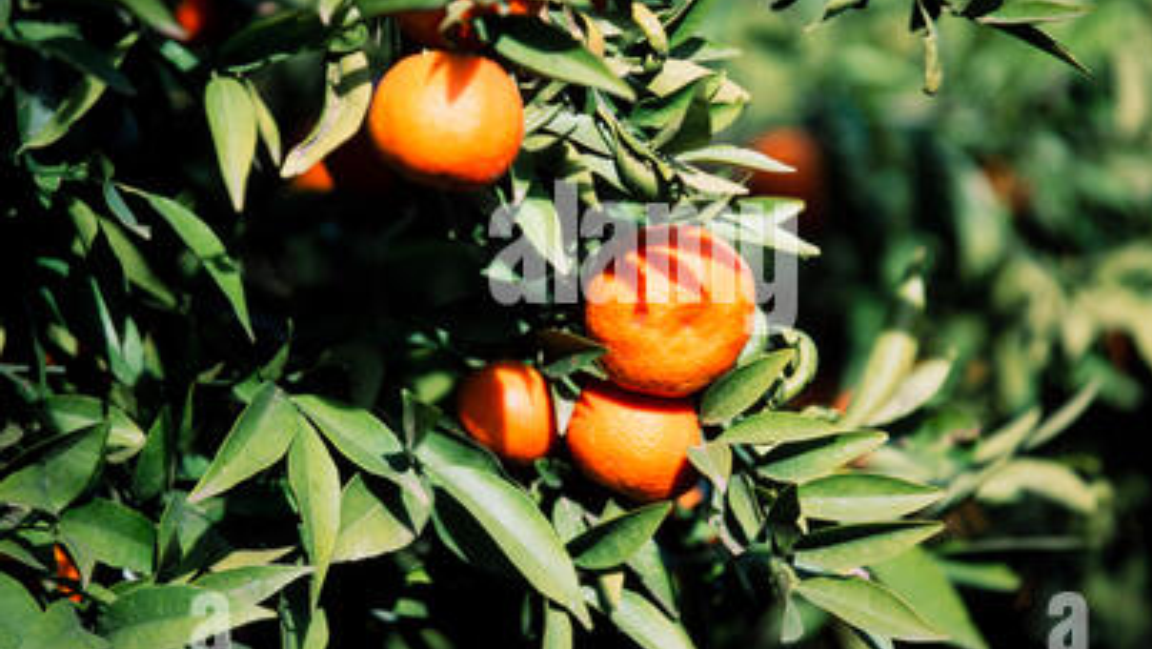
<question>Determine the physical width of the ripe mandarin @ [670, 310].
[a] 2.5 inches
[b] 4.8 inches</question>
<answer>a</answer>
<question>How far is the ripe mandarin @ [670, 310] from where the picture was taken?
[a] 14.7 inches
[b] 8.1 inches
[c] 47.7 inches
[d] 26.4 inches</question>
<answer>d</answer>
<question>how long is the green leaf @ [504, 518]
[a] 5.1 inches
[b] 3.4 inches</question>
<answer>b</answer>
